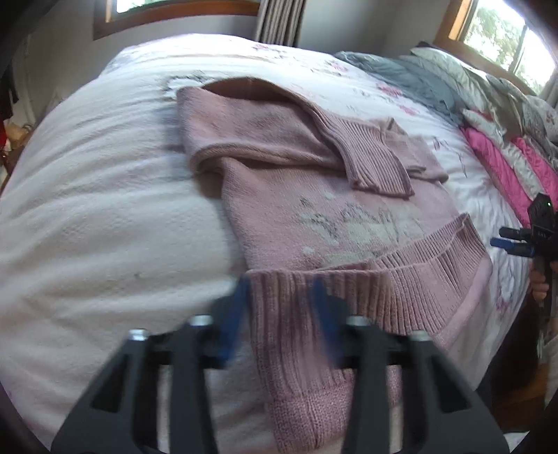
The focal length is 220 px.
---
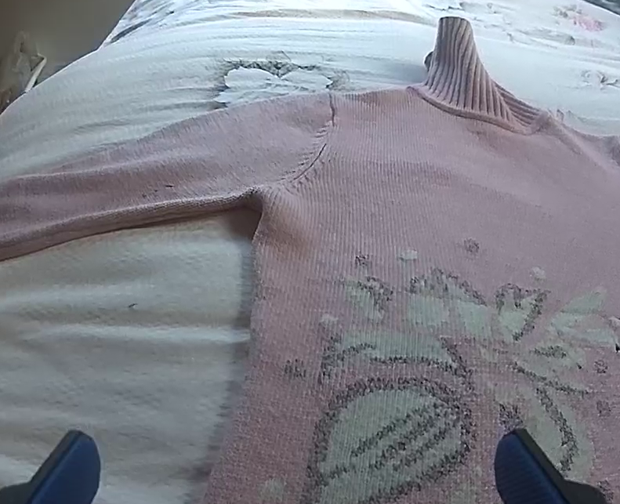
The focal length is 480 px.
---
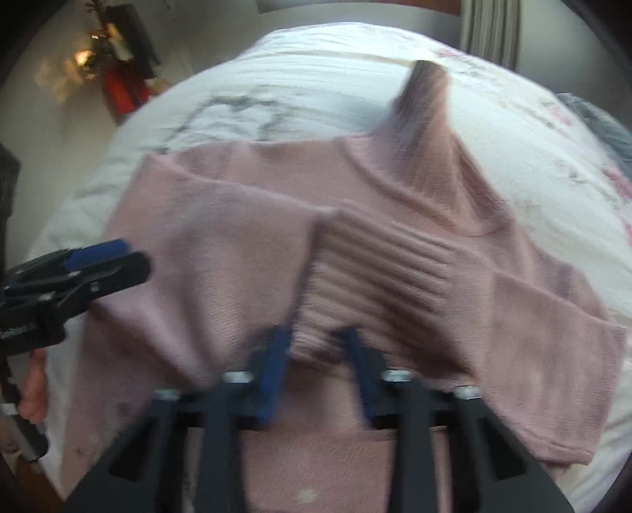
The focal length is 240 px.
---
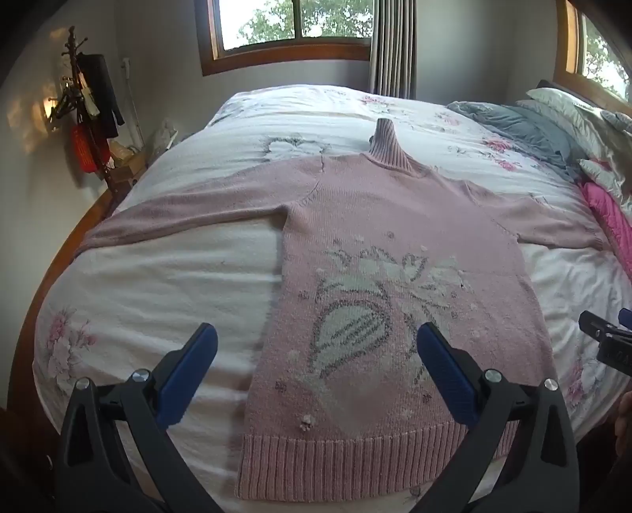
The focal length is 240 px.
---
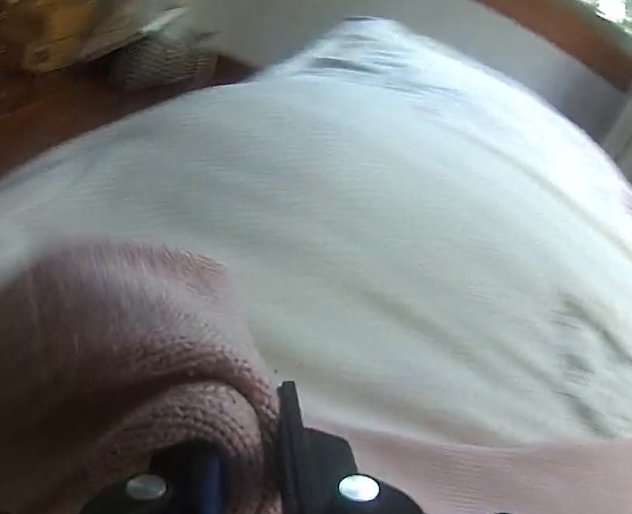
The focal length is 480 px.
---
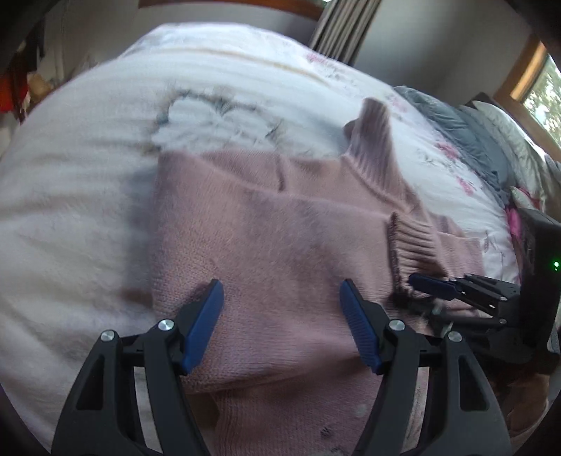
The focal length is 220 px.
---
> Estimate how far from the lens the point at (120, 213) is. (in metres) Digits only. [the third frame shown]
0.15
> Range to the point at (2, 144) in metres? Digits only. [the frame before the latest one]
1.28
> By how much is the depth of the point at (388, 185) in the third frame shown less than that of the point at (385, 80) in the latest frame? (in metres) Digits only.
1.17
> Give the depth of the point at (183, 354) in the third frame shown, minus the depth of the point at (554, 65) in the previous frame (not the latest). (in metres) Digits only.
-1.43
